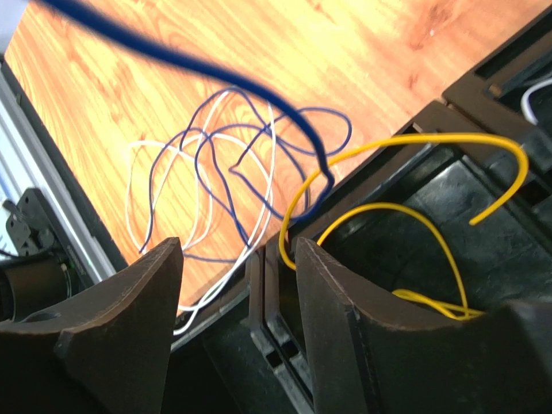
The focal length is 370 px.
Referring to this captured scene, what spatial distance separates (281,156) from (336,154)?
0.037 metres

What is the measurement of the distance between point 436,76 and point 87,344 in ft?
0.706

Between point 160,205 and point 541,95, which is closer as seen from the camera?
point 541,95

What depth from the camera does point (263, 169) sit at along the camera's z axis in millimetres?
258

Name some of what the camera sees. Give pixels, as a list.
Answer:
- blue cable (180, 57)
- yellow cable (428, 138)

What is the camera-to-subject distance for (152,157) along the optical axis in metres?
0.299

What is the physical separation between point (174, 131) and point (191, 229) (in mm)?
79

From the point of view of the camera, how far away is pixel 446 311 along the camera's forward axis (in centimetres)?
21.0

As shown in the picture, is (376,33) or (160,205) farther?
(160,205)

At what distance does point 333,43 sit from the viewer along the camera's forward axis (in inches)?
9.15

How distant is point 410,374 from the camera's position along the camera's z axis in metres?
0.055

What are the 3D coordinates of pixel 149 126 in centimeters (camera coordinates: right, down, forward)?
(-10.5, -6.7, 29.8)

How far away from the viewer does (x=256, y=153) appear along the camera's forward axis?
10.20 inches

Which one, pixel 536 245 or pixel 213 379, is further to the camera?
pixel 213 379

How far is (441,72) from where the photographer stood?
21.0 cm

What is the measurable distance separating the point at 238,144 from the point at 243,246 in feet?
0.241

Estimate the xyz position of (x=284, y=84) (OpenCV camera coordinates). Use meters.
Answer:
(0.005, -0.081, 0.247)

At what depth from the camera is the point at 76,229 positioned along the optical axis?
1.126 ft
